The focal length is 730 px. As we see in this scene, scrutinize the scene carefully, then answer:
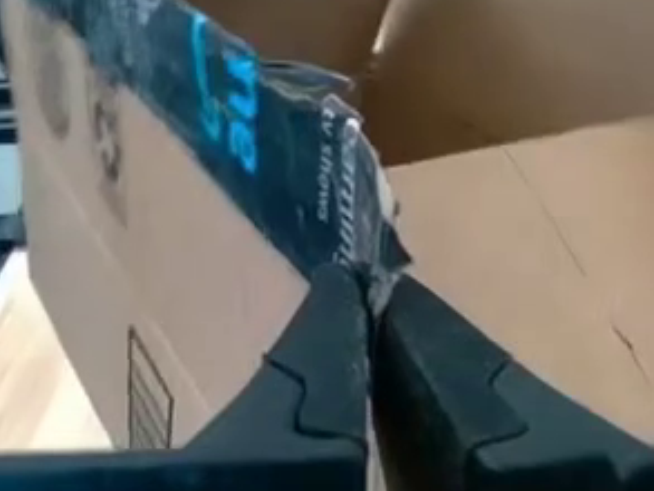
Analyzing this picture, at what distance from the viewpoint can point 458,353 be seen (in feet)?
0.252

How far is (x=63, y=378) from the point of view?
0.458 m

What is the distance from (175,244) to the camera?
0.167 meters

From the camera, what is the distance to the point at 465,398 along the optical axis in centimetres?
6.9

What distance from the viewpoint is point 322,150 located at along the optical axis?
10.8 cm

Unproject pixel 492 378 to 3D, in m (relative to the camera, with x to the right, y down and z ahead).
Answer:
(0.016, 0.013, 0.072)

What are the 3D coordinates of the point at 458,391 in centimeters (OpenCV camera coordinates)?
(1.2, 1.4, 7.0)

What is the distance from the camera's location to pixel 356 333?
0.079 meters

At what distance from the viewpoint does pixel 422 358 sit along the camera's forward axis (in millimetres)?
76

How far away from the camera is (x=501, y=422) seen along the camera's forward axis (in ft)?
0.211

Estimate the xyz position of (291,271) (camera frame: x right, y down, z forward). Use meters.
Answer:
(-0.006, 0.004, 0.123)

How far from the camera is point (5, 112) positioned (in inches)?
25.11

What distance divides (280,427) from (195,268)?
0.101 m

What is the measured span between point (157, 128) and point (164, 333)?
0.054 m

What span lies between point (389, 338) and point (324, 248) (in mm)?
30

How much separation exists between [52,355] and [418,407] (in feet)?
1.453

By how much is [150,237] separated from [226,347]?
4.3 cm
